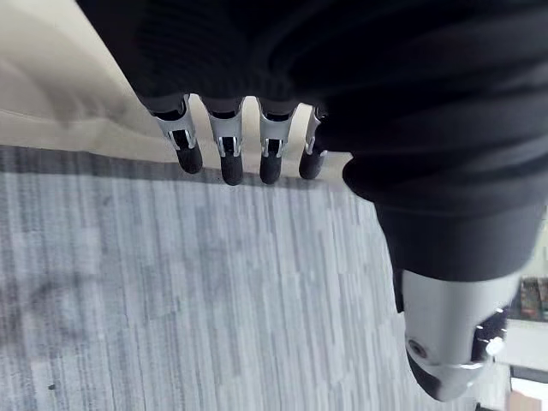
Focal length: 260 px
How far is the surface at (345, 256) from where the picture was taken? Tell me briefly. Answer: 121.8 centimetres.
Tell me the distance from the camera to the surface at (466, 220). Tell me briefly. Answer: 5.9 centimetres from the camera.
Estimate how far from the lens the surface at (34, 92) is. Tell me briefly. Answer: Roughly 23.9 centimetres from the viewpoint.
Please report the distance between the lens and the surface at (196, 231). Tell me briefly. Answer: About 70.7 centimetres from the camera.
Relative to the camera, is the surface at (80, 181) farther off than the surface at (281, 390)? Answer: no
Looking at this photo, what's the depth of the surface at (201, 54)? Tell me briefly. Answer: 6.5 centimetres from the camera.
